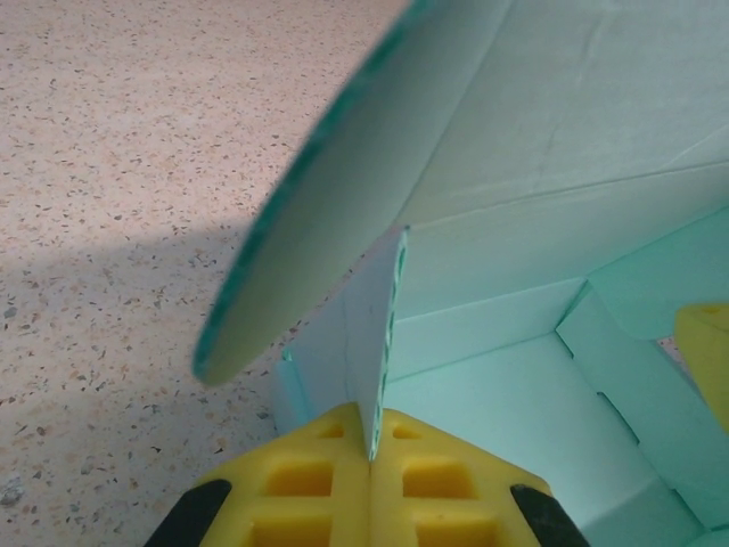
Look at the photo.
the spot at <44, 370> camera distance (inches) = 6.5
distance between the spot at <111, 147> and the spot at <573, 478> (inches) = 11.2
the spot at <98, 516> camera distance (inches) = 5.6
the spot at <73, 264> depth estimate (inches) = 7.7
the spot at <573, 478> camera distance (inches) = 7.3
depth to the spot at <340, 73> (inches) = 13.9
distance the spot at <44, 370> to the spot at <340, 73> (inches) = 11.4
